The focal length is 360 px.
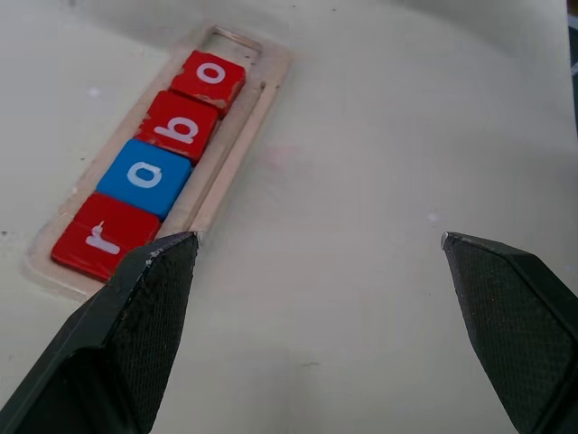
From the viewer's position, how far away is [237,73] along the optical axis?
7.54 inches

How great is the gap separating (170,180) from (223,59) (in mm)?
94

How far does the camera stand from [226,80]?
0.19m

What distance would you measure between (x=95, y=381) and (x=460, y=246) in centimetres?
8.5

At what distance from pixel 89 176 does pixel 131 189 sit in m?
0.03

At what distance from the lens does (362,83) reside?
22.3cm

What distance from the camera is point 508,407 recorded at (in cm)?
7.3

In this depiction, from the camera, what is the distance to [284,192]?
179 mm

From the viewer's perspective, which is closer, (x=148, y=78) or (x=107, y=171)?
(x=107, y=171)

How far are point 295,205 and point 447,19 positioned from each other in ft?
0.70

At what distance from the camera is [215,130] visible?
18.3 cm

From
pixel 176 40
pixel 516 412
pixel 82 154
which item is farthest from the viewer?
pixel 176 40

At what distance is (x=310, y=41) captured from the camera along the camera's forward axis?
0.23m

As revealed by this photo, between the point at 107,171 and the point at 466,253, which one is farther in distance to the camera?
the point at 107,171

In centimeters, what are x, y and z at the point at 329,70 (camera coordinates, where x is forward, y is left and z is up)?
(22.3, -2.5, 9.3)

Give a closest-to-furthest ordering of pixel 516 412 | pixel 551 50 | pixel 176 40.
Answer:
1. pixel 516 412
2. pixel 176 40
3. pixel 551 50

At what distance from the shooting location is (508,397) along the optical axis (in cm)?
7.3

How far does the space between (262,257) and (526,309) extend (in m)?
0.11

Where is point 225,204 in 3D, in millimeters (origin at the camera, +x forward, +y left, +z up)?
(169, 30, 7)

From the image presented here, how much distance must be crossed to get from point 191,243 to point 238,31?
0.576 feet

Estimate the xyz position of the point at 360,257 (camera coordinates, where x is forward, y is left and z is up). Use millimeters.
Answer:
(171, -35, -18)

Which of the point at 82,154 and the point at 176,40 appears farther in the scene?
the point at 176,40

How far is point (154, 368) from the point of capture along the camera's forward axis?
0.233ft
